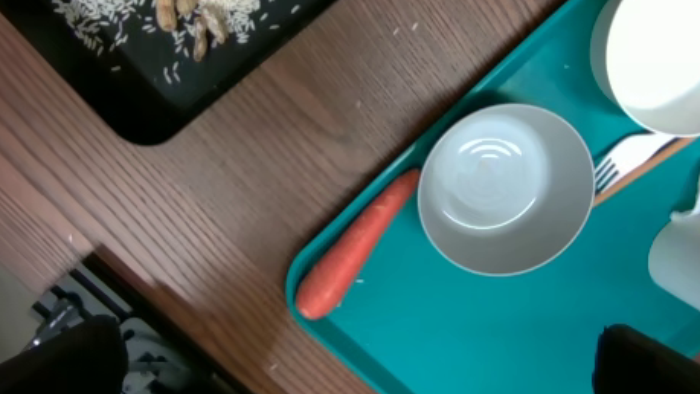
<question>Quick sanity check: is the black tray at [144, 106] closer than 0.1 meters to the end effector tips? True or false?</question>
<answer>false</answer>
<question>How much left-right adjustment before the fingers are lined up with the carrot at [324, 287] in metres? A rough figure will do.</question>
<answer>left 0.03 meters</answer>
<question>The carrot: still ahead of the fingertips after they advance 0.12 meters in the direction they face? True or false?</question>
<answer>true</answer>
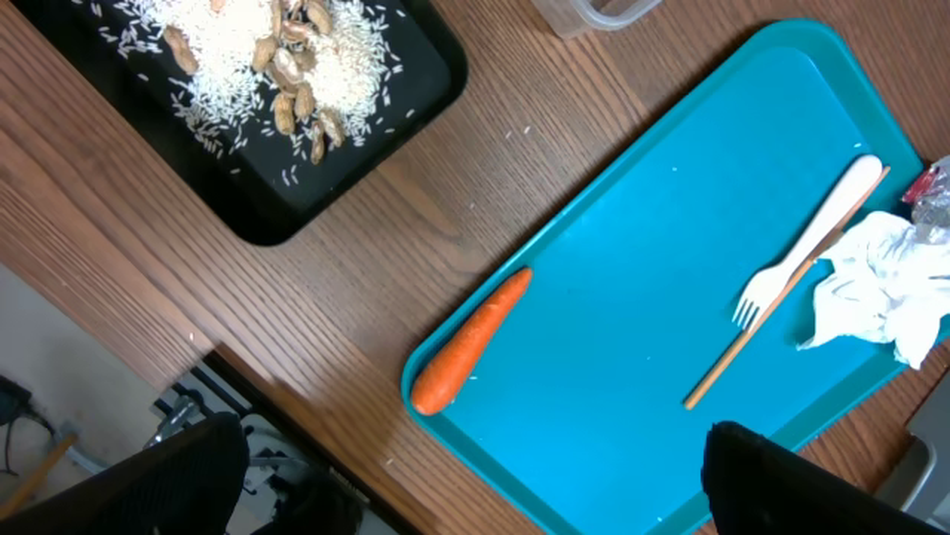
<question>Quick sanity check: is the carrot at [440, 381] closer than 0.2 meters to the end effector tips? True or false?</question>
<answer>false</answer>
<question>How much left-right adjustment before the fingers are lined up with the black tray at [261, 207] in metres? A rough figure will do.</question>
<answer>left 0.15 meters</answer>
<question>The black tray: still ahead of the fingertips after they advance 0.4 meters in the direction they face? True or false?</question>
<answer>false</answer>
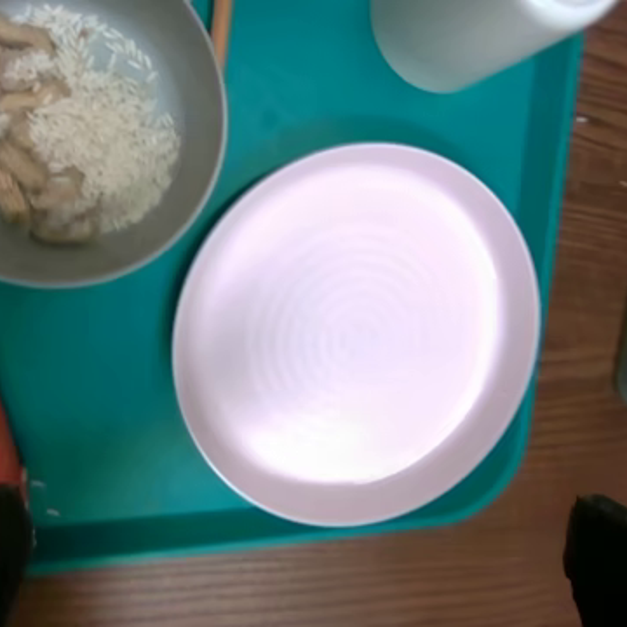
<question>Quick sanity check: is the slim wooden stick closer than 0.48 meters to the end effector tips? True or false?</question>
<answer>true</answer>
